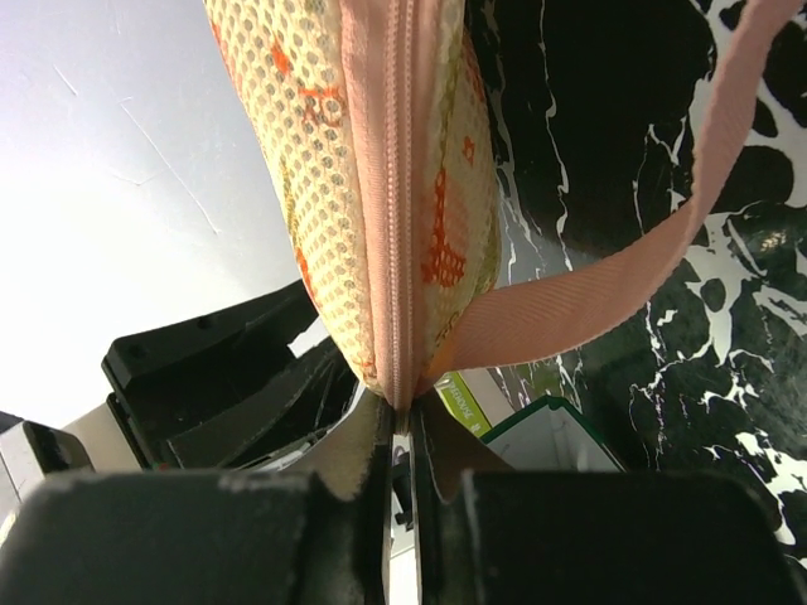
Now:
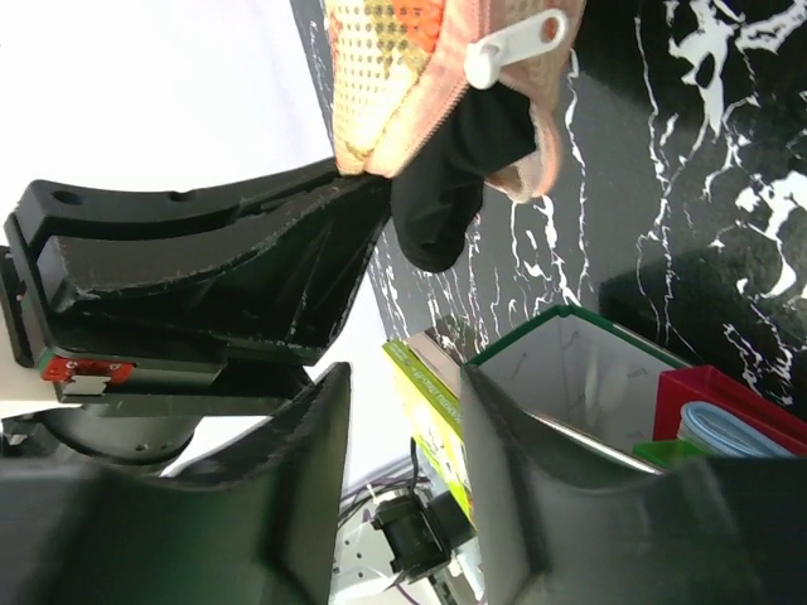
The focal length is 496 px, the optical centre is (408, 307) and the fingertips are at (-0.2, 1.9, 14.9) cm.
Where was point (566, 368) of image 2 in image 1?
[557, 445]
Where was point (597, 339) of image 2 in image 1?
[583, 434]
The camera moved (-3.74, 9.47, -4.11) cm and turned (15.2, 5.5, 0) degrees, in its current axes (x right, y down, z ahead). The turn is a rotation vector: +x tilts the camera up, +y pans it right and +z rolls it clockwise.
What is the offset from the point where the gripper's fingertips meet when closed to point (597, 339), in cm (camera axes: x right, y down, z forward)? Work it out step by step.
In image 1: (583, 434)
Lens distortion: small
With the camera's turn undone = (583, 434) rotated by (-15.2, -5.5, 0) degrees = (547, 582)
Disparity in y = 582 - 339 = 243 px
Pixels from centre = 582 - 307 = 275 px
Depth = (focal length · move down - pixels from centre · move ahead) / disparity = (496 · 9.47 - 275 · (-4.11)) / 243 = (4697.12 - (-1130.25)) / 243 = 5827.37 / 243 = 24.0 cm
Right of the camera = (x - centre x) · depth / focal length = (597 - 408) · 24.0 / 496 = 9.1 cm
Down from the camera = (y - centre y) · depth / focal length = (339 - 307) · 24.0 / 496 = 1.5 cm
From the fingertips = (right, down, depth) - fingertips = (9.1, 1.5, 24.0) - (-0.2, 1.9, 14.9) = (9.3, -0.4, 9.1) cm
Would the fingertips close on that exact spot? no
